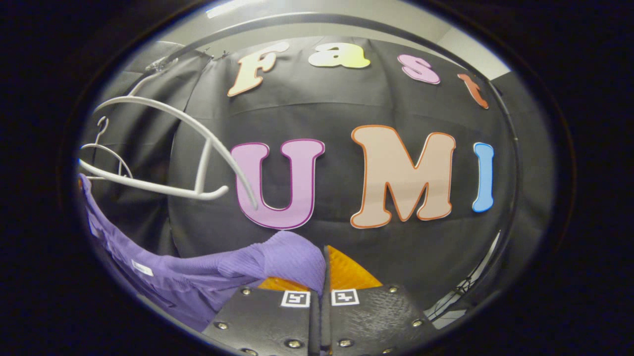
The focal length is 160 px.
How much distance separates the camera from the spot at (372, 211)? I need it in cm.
39.3 centimeters.
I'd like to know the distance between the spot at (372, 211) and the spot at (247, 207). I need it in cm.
36.5 centimeters.
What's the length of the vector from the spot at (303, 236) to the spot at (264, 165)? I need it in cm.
25.8 centimeters.
